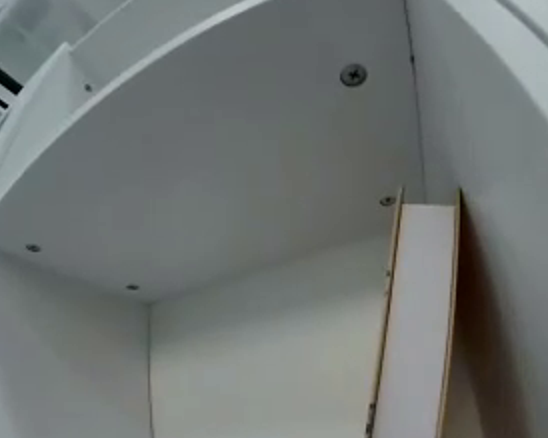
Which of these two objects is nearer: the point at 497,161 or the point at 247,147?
the point at 497,161

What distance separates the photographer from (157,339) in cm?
39.0

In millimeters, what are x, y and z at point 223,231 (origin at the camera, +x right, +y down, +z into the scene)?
(-48, 11, 291)

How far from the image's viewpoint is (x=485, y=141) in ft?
0.290

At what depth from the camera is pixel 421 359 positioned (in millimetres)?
103

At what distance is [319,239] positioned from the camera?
31.1cm

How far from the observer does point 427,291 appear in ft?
0.382

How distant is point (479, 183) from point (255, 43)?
12.6 cm

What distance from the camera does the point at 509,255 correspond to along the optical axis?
8.4 cm

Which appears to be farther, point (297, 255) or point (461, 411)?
point (297, 255)

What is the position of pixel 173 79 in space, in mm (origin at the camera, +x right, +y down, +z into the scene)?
(-56, -77, 168)

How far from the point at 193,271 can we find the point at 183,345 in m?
0.101

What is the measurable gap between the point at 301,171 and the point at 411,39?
0.116 meters

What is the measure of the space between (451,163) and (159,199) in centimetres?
21.0

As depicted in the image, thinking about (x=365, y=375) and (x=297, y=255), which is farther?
(x=297, y=255)

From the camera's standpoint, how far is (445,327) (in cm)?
10.5

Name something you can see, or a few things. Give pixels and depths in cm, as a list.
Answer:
- book (407, 391): 10.0 cm

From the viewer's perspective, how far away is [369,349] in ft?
0.838
